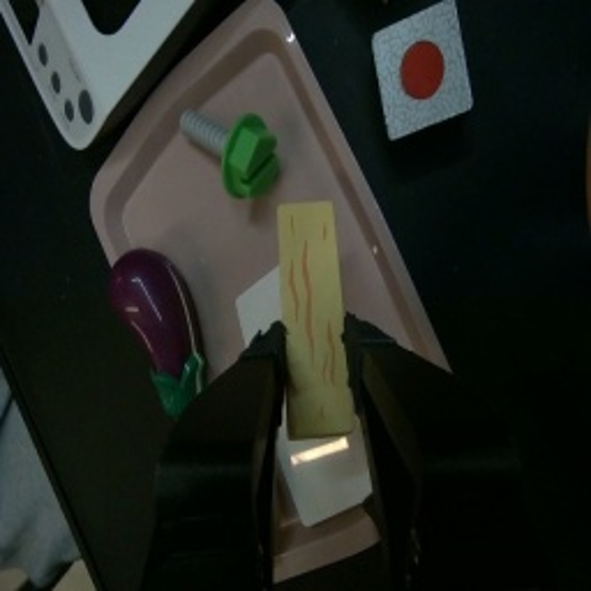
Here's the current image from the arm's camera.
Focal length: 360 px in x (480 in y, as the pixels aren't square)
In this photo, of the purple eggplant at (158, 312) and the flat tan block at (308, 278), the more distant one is the purple eggplant.
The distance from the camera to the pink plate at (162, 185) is 0.227m.
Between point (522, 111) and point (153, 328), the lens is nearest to point (522, 111).
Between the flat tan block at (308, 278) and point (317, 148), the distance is 0.080m.
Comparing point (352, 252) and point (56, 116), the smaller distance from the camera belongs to point (352, 252).
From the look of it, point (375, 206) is 0.184m from the camera.
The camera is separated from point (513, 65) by 0.169m.
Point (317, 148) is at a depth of 0.197m.
